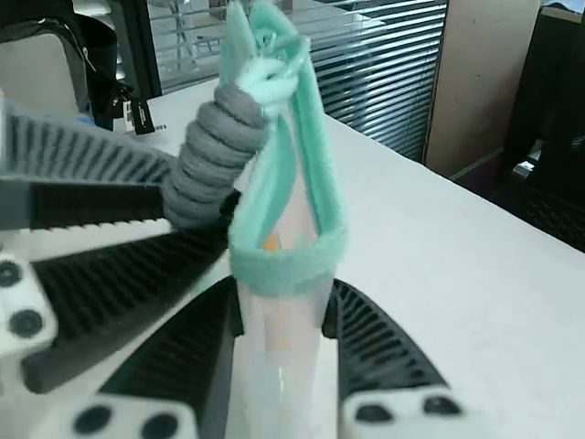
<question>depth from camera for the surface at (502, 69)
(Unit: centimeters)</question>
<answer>Looks like 124.3 centimeters.</answer>
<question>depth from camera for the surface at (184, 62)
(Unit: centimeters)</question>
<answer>Looks like 71.4 centimeters.</answer>
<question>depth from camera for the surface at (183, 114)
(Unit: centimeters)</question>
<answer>Looks like 58.9 centimeters.</answer>
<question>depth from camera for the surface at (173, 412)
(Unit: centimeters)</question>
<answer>Looks like 7.6 centimeters.</answer>
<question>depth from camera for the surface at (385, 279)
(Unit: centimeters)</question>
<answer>Looks like 37.7 centimeters.</answer>
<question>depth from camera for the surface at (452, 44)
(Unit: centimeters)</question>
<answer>Looks like 107.1 centimeters.</answer>
